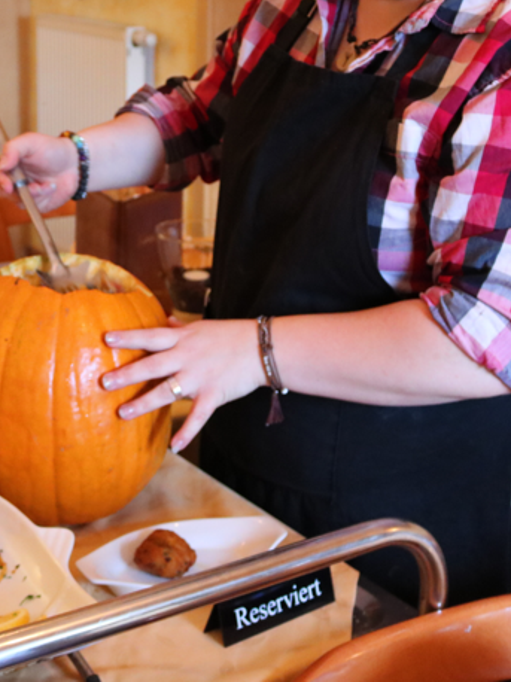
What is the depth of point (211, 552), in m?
1.030
